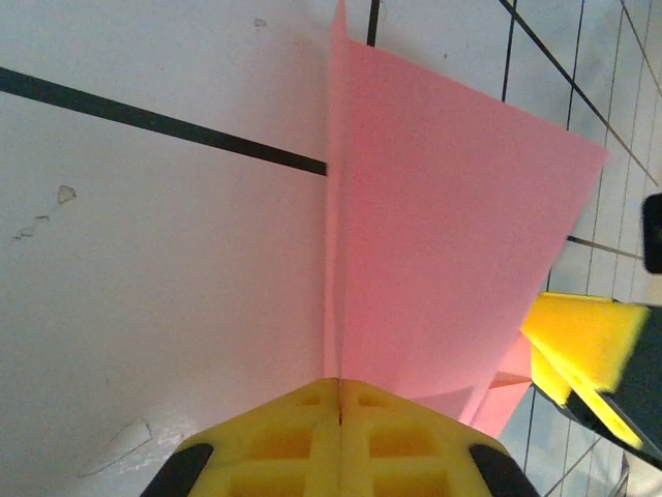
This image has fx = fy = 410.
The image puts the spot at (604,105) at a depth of thirteen inches.
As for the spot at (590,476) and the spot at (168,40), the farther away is the spot at (590,476).
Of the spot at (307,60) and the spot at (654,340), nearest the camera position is the spot at (307,60).
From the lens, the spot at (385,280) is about six inches away.
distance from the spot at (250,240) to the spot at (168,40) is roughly two inches
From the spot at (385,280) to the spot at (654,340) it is four inches.
